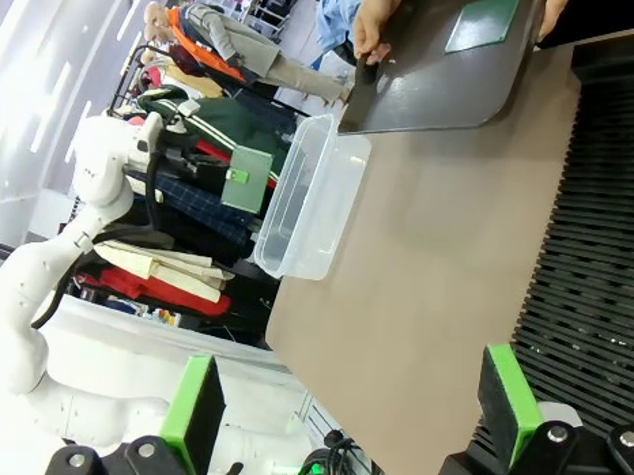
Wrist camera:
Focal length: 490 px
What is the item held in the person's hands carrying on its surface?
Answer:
A green, flat rectangular piece is on the dark tray.
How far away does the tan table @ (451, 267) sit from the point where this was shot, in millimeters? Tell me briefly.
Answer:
It's about 622 mm away.
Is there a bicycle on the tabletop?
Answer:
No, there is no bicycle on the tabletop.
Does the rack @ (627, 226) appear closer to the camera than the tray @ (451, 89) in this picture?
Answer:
yes
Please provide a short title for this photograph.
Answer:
Robot Workspace Beside Hanging Clothes
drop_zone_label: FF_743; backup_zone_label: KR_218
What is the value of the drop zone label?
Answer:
FF_743
